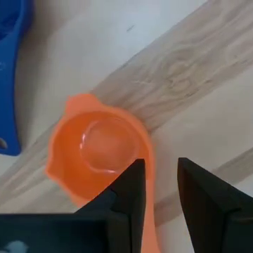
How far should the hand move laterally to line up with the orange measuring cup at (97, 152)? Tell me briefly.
It's 3.9 centimeters left.
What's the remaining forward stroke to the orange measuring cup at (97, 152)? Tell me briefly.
4.3 centimeters ahead.
